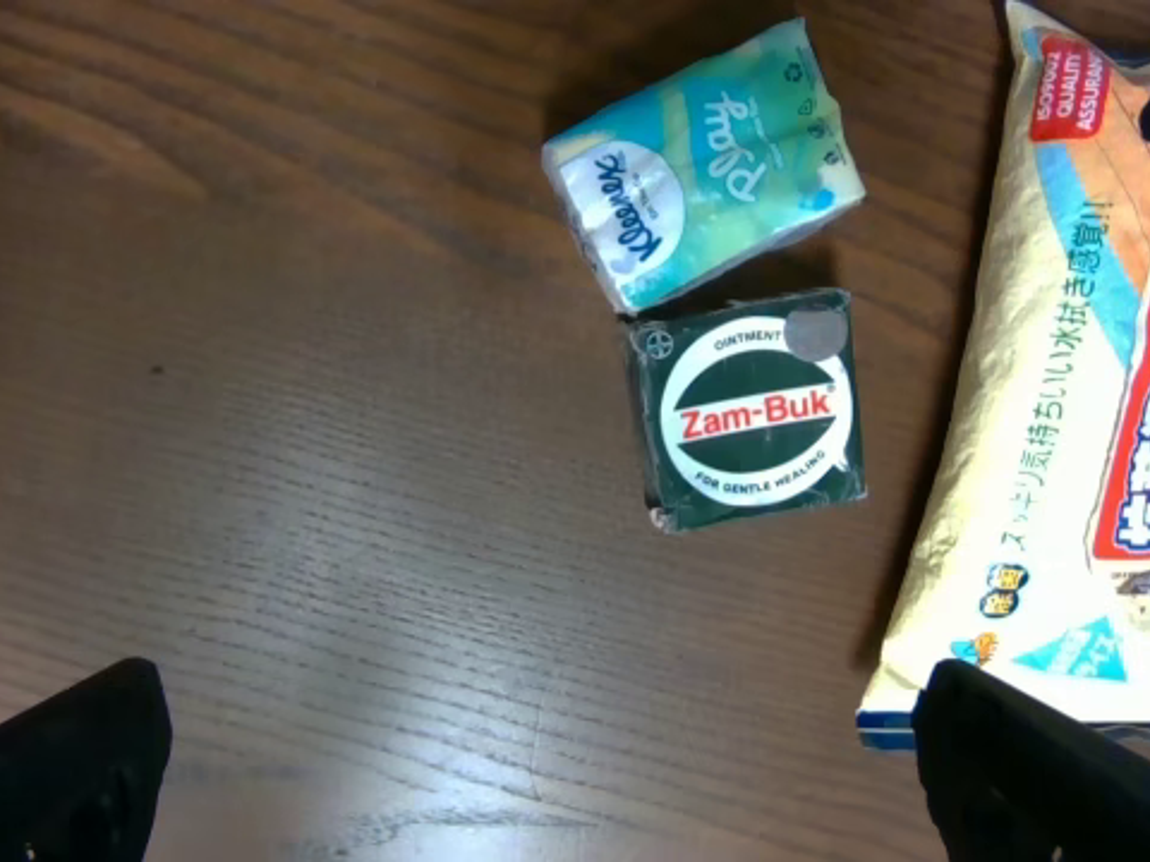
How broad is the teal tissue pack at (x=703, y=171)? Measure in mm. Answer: approximately 51 mm
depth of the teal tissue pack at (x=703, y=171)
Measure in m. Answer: approximately 0.203 m
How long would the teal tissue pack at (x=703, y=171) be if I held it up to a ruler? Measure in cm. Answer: approximately 7.5 cm
